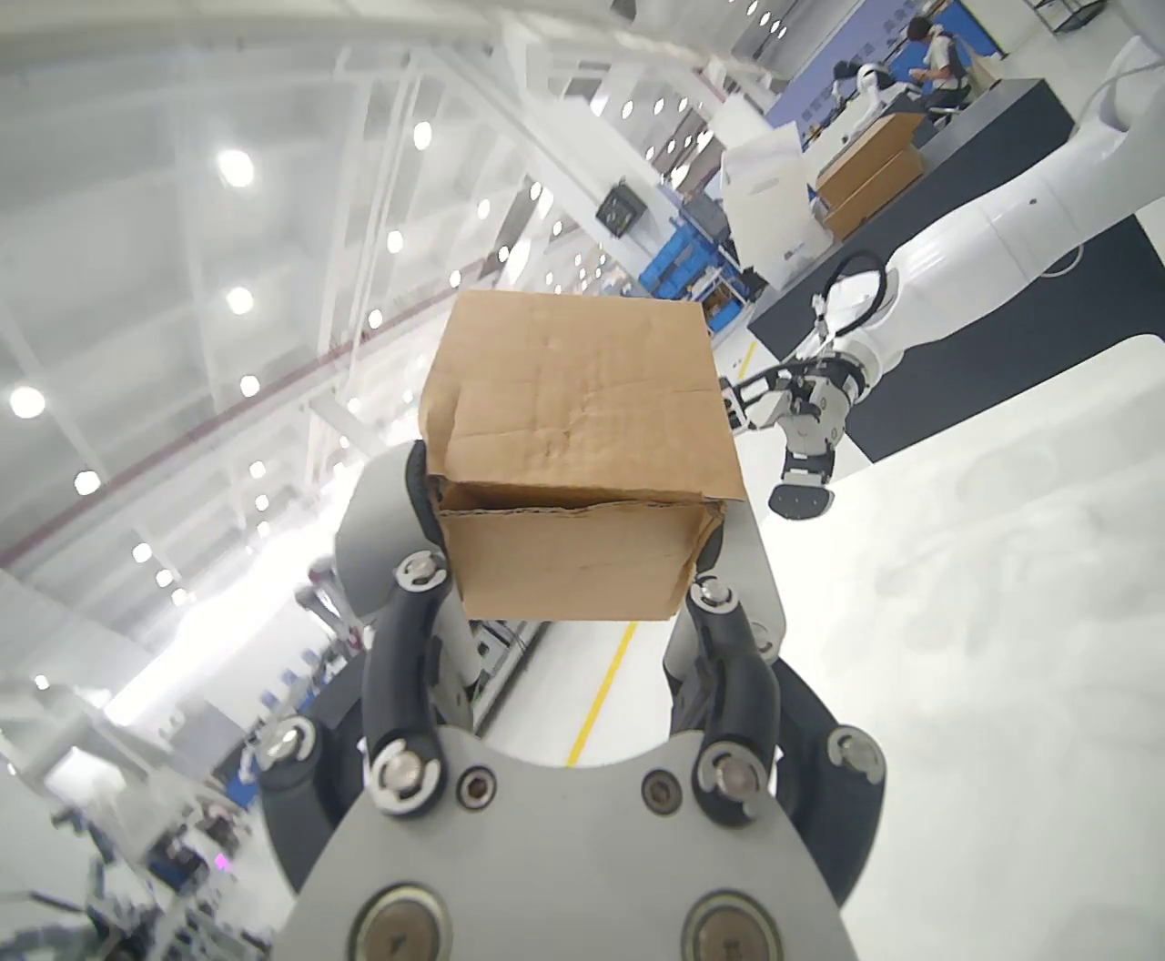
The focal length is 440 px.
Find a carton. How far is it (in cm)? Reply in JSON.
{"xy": [575, 453], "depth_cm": 10.2}
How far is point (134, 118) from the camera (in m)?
4.178
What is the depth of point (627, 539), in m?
0.109
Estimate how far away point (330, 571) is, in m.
3.177
